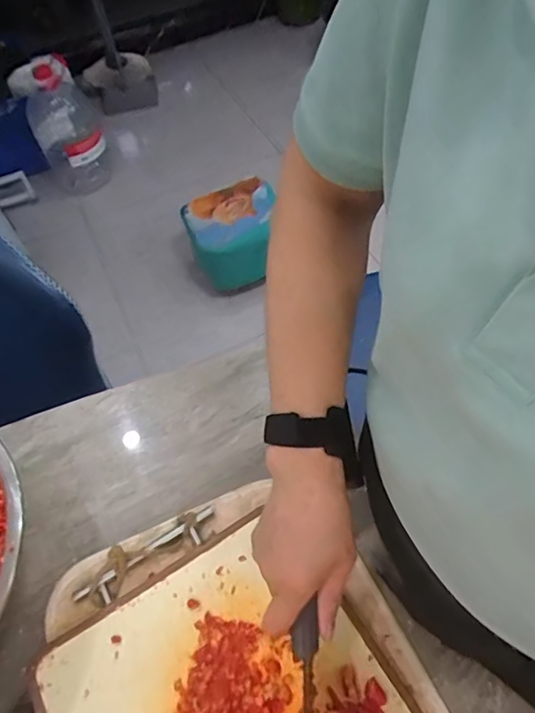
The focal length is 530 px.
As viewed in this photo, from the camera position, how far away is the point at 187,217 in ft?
4.545

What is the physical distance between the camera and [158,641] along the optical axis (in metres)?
0.456

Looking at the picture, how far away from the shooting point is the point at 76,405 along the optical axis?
0.598 meters

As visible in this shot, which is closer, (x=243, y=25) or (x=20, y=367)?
(x=20, y=367)

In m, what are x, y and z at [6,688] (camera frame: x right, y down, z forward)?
(-0.230, 0.293, 0.468)

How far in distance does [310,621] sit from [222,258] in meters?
1.119

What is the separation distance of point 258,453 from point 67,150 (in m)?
1.317

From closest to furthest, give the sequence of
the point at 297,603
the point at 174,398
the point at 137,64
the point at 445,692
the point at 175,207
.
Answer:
the point at 297,603 → the point at 445,692 → the point at 174,398 → the point at 175,207 → the point at 137,64

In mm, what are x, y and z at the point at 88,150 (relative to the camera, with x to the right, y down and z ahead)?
(-531, -610, 1587)

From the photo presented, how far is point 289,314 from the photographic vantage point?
0.378 meters

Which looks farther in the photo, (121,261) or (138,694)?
(121,261)

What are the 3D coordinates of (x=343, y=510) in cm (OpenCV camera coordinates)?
(5.4, 10.8, 37.4)

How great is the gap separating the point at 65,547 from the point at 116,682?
0.139 meters

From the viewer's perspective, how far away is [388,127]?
27.6cm

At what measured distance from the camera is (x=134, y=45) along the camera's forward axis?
1.751m

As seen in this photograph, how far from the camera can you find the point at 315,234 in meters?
0.355

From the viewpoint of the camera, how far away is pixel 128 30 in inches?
68.32

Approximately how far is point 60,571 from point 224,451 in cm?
19.5

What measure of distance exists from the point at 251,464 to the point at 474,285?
1.319ft

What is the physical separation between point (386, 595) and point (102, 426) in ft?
1.116

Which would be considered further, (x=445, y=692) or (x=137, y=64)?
(x=137, y=64)

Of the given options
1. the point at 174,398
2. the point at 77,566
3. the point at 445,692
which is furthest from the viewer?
the point at 174,398

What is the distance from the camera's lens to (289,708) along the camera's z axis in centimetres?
41.8
